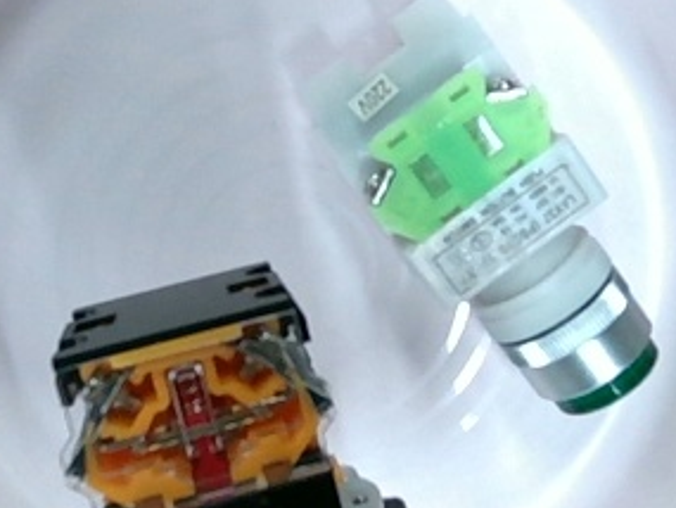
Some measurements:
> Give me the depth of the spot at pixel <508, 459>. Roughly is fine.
0.20m
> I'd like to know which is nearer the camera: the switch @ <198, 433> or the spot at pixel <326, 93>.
The switch @ <198, 433>
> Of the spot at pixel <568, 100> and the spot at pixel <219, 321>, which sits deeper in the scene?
The spot at pixel <568, 100>
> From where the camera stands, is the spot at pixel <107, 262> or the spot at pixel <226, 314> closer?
The spot at pixel <226, 314>
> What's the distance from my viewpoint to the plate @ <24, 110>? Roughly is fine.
0.18m
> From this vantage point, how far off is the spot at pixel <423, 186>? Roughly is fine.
0.16m
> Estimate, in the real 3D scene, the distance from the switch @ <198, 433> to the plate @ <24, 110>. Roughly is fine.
0.09m
